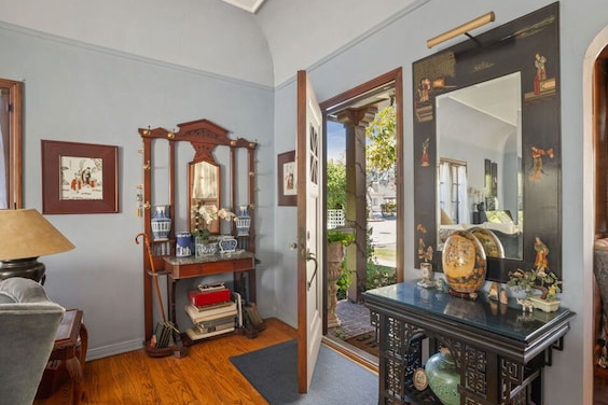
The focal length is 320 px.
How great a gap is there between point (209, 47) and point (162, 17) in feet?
1.50

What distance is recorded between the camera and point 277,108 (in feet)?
12.1

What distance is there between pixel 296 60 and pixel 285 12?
1.51ft

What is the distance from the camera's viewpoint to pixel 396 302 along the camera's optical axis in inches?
64.1

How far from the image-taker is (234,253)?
315 centimetres

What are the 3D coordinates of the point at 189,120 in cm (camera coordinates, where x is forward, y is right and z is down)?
(320, -112, -81)

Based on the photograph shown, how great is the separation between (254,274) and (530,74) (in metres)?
2.96

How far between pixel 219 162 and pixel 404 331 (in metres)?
2.48

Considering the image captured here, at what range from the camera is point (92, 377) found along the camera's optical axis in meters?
2.43

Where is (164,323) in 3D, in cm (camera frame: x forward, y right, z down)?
(286, -123, 108)

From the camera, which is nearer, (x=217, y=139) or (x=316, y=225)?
(x=316, y=225)

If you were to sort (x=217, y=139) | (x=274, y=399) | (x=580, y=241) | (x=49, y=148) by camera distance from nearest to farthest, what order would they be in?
(x=580, y=241), (x=274, y=399), (x=49, y=148), (x=217, y=139)

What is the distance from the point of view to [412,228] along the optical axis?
2.16 m

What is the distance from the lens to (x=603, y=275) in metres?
1.50

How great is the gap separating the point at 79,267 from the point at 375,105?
11.1 ft

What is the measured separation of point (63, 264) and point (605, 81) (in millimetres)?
4434

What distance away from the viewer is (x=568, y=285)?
1432 millimetres

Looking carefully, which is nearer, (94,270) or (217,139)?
(94,270)

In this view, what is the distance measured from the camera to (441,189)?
6.53ft

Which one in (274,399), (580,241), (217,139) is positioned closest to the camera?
(580,241)

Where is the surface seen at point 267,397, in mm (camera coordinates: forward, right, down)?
(2100, -236, 1300)

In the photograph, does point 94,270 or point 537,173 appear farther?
point 94,270

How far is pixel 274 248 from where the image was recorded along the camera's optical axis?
3656 mm
